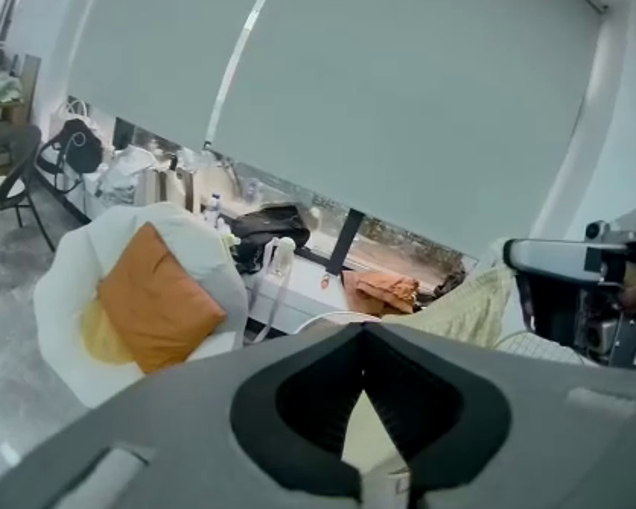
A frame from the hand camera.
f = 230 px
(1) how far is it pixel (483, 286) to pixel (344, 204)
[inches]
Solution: About 37.4 inches
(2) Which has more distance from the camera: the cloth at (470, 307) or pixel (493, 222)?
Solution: Pixel (493, 222)
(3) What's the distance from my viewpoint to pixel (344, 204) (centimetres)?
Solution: About 106.7 centimetres
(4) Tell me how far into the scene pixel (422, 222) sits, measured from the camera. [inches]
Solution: About 40.3 inches
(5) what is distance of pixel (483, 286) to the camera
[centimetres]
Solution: About 15.5 centimetres
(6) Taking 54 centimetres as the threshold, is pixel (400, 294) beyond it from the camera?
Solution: Yep
